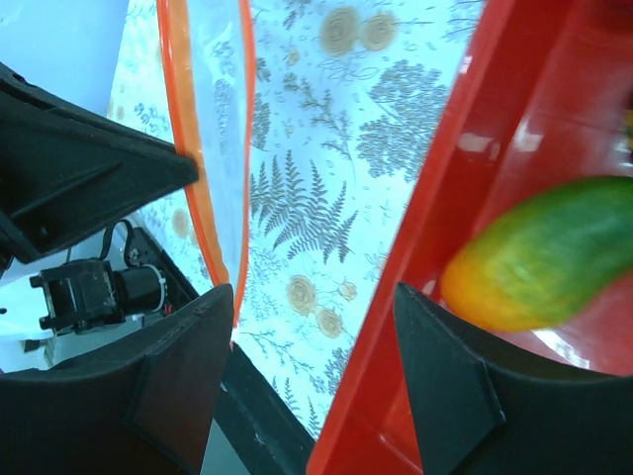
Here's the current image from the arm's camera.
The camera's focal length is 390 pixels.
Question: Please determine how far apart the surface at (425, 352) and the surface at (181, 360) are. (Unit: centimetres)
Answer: 6.4 centimetres

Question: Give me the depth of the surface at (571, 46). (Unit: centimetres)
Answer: 22.4 centimetres

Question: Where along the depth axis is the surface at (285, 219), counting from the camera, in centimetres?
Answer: 38.4 centimetres

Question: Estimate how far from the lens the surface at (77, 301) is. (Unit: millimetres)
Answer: 423 millimetres

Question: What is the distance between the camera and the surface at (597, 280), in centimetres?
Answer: 18.8 centimetres

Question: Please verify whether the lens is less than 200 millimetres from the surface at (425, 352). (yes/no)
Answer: yes

